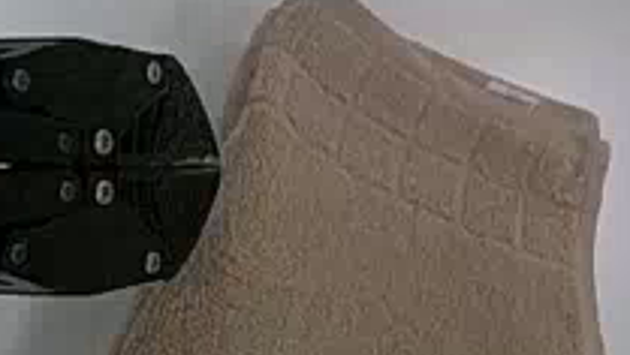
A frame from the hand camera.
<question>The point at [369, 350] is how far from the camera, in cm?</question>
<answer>25.6 cm</answer>
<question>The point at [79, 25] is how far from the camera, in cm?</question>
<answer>29.8 cm</answer>
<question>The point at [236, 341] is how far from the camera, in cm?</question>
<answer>24.1 cm</answer>
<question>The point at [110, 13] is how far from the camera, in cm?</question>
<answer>30.6 cm</answer>
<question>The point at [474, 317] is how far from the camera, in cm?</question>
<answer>27.5 cm</answer>
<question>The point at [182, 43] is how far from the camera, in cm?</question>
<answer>31.1 cm</answer>
